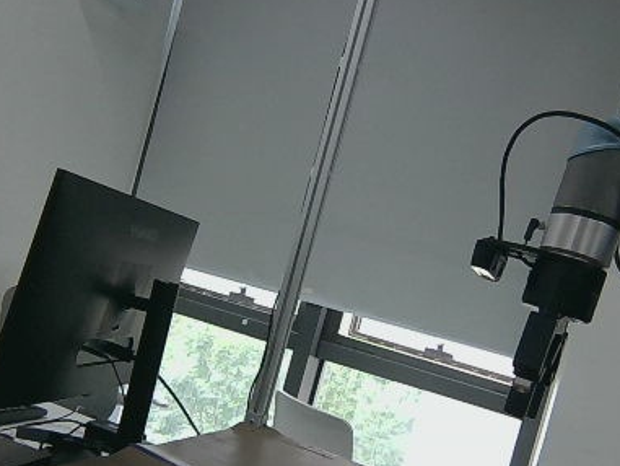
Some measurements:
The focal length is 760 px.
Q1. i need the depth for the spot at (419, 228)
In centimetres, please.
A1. 267.5 centimetres

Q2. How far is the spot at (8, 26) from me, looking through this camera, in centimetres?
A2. 225.1 centimetres

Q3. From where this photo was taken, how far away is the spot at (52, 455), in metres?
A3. 1.100 metres

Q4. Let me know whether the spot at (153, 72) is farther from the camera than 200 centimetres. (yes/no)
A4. yes

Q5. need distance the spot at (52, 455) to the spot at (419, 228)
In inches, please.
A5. 70.3 inches

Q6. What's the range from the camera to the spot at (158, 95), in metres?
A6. 3.069 metres

